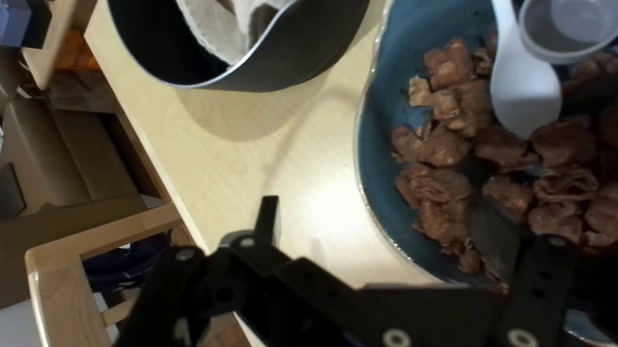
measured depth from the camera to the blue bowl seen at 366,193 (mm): 247
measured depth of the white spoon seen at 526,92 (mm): 200
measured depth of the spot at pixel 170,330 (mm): 79
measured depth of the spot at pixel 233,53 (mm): 269
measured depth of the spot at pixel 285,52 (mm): 231
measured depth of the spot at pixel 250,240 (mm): 115
